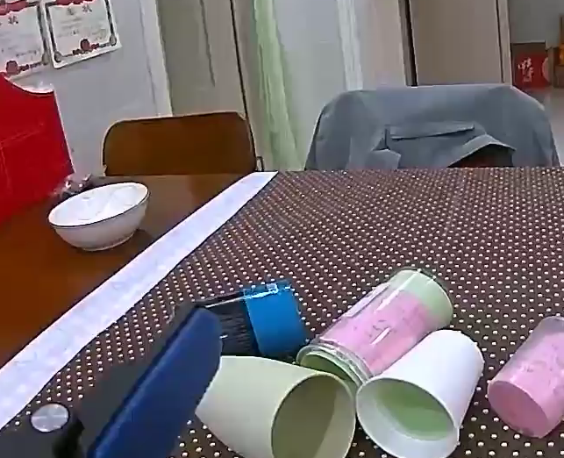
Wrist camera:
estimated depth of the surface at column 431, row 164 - 1050 mm
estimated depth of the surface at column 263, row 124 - 2651 mm
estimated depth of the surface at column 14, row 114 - 991 mm
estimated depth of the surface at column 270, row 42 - 2432 mm
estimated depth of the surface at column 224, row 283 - 633 mm
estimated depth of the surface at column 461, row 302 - 506 mm
